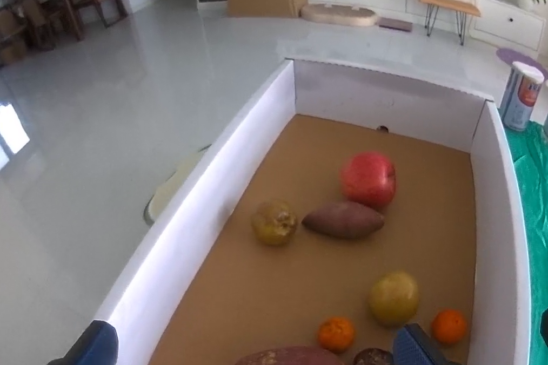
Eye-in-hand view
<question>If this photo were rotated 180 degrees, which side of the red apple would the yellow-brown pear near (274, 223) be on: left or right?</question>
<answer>right</answer>
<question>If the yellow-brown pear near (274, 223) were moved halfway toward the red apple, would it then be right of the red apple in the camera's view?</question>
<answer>no</answer>
